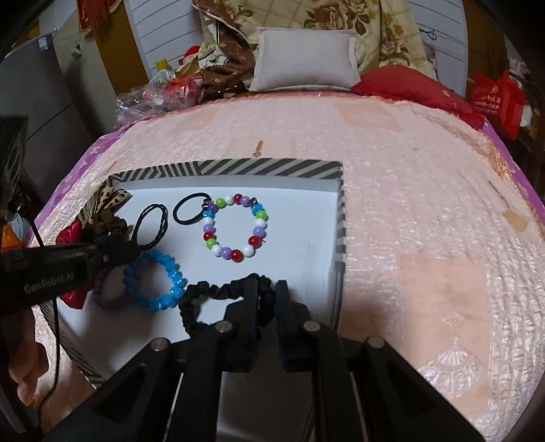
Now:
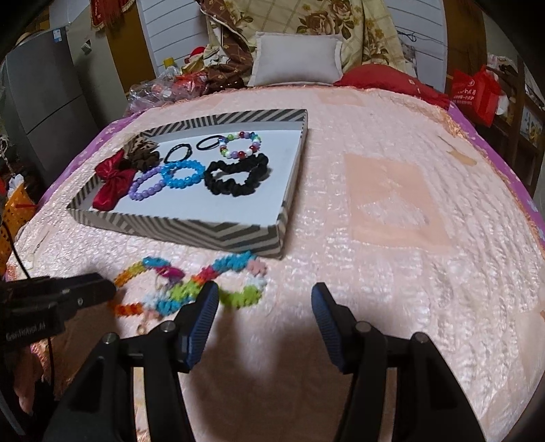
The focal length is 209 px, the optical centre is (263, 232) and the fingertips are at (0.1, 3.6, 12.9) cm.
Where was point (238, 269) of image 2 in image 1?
out of view
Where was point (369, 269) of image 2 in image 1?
out of view
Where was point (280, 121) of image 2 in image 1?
[297, 178]
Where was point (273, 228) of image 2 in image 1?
out of view
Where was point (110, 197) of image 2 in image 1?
[75, 289]
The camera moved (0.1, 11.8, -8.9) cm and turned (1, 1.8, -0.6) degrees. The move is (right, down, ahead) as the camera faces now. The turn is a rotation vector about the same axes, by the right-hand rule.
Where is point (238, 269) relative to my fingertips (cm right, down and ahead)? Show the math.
Match in image 1: out of view, so can't triangulate
Depth ≈ 14.9 cm
Right of the camera = (x - centre x) × depth / focal length = (238 - 263) × 14.9 / 209 = -1.8 cm
Down from the camera = (y - centre y) × depth / focal length = (269 - 232) × 14.9 / 209 = 2.6 cm
Offset = (right, down, depth) - fingertips = (-1.8, 2.6, 14.9) - (0.1, 3.6, 12.9) = (-1.9, -1.0, 2.0) cm
Would the fingertips close on that exact spot? no
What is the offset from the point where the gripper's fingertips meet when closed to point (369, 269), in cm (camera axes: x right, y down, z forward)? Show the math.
Match in image 1: out of view, so can't triangulate
Depth ≈ 13.6 cm
Right of the camera ≈ 7.8 cm
Down from the camera ≈ 2.7 cm
Offset = (right, down, depth) - fingertips = (7.8, 2.7, 13.6) - (0.1, 3.6, 12.9) = (7.7, -0.9, 0.7) cm
Would the fingertips close on that exact spot? no
